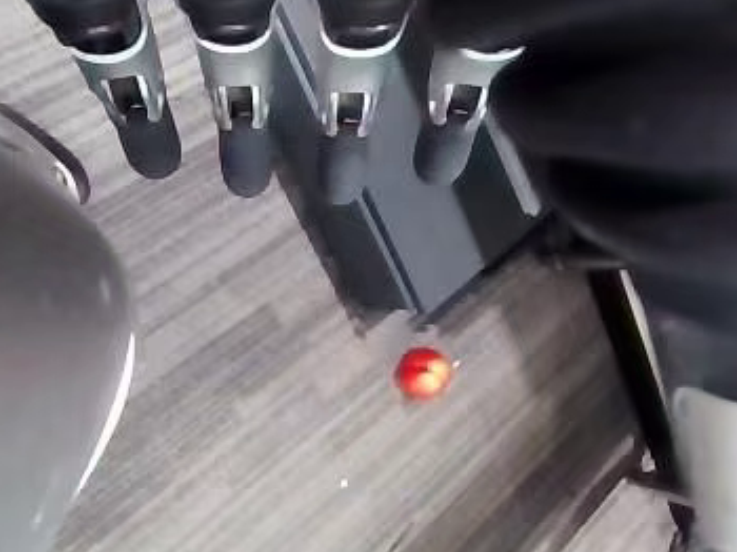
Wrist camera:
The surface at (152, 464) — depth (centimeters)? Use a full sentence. Relative to the camera, the surface at (152, 464) sits at a depth of 61.2 centimeters.
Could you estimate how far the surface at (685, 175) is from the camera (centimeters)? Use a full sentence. The camera is separated from the surface at (685, 175) by 6.6 centimeters.
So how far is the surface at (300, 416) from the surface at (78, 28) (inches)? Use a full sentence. The actual distance between the surface at (300, 416) and the surface at (78, 28) is close to 25.2 inches.
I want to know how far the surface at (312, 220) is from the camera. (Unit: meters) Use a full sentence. The surface at (312, 220) sits 0.718 meters from the camera.
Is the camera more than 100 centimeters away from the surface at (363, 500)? no
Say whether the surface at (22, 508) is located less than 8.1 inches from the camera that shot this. yes
